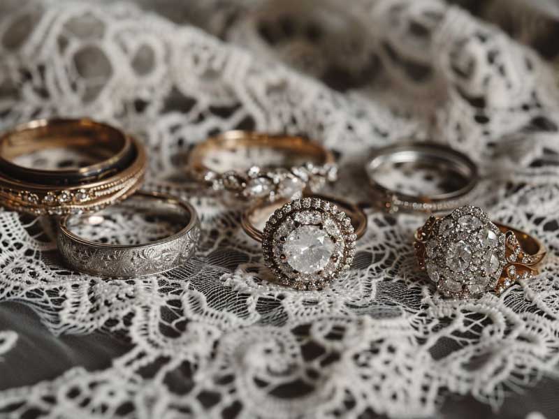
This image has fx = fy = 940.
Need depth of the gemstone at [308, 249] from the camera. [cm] 12.2
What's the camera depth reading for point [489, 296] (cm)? 12.4
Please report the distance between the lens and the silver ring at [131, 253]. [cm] 12.3
